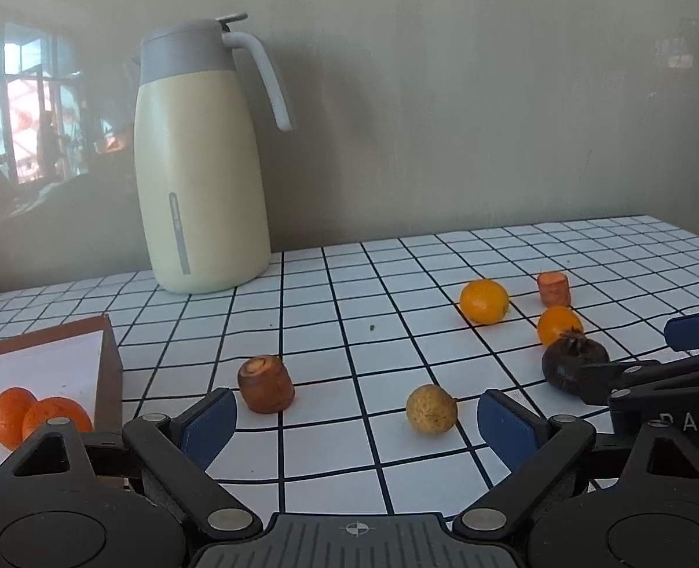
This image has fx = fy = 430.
Find the real distance, not the image one, between point 342,309 and point 642,257. In centimeters, please.
Answer:
35.0 cm
What is the distance between the camera and point 151,451, in centimeters?
Answer:
7.9 cm
is the camera less than 70 cm away from point 49,320
Answer:
yes
Tell me how far into the scene point 342,309 sits, measured from the camera. In centimeters, please.
Answer:
36.2 cm
Check: point 17,112 nearer than 30 cm to camera?
Answer:
no
Distance between point 302,171 and point 151,451 please
In centimeters, please.
Answer:
47.7 cm
